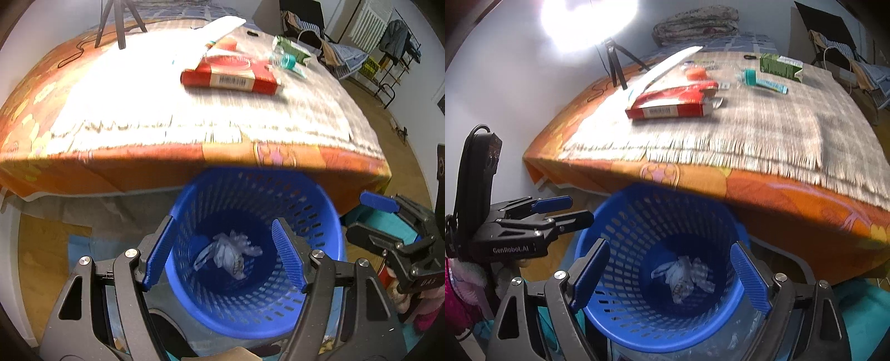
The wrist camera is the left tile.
The crumpled paper trash near (230, 254) sits 0.363 m from the camera.
The depth of the blurred tabletop near (125, 91) is 0.181 m.
Relative to the camera, the spot at pixel (226, 311) sits at a depth of 0.199 m.
Looking at the blue perforated basket near (319, 222) and the spot at pixel (168, 245), the one further back is the blue perforated basket near (319, 222).
The spot at pixel (304, 271) sits 0.062 m from the camera.
In this photo, of the spot at pixel (302, 223) and the spot at pixel (255, 133), the more distant one is the spot at pixel (302, 223).
The spot at pixel (257, 150) lies at roughly 0.182 m from the camera.
